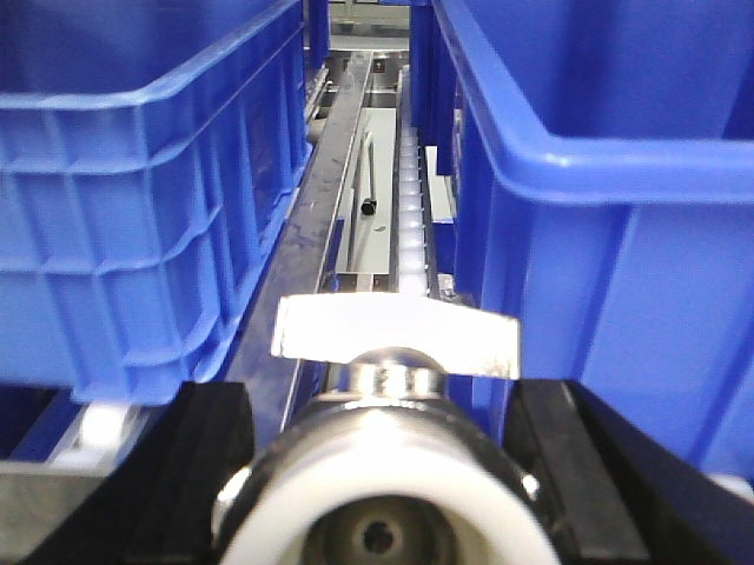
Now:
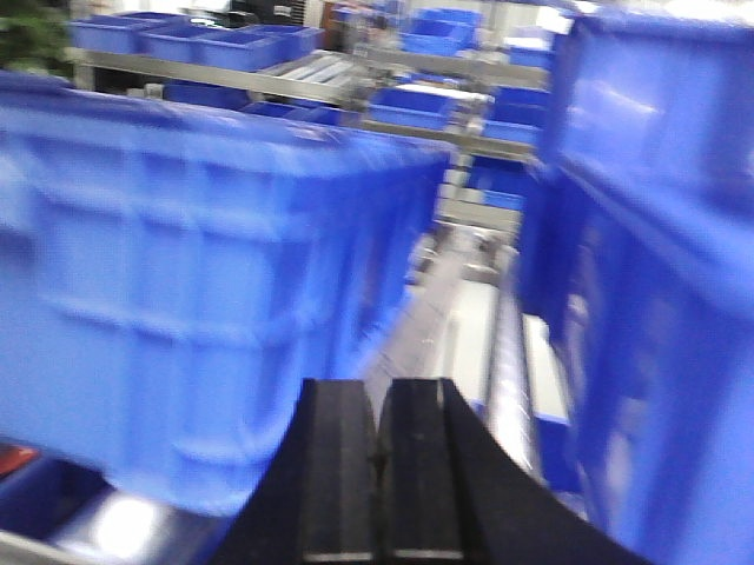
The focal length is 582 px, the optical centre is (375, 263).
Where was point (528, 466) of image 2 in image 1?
[440, 284]
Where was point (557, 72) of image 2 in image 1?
out of view
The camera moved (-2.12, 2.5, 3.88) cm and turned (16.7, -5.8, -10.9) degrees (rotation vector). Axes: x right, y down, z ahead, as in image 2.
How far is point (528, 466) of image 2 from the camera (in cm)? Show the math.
Match in image 1: (440, 284)
Lens distortion: small
Corrected for the turn = (440, 284) rotated by (-16.7, 5.8, 10.9) degrees = (484, 481)
Parallax in x = 484 - 528 = -44 px
Pixels from centre = 484 - 375 = 109 px
Depth = (focal length × move right - pixels from centre × move ahead) / parallax = (582 × (-2.12) - 109 × 3.88) / (-44) = (-1233.84 - 422.92) / (-44) = -1656.76 / (-44) = 37.7 cm
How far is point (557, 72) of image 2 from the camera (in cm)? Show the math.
Match in image 1: out of view, so can't triangulate
Estimated depth ≈ 64.0 cm
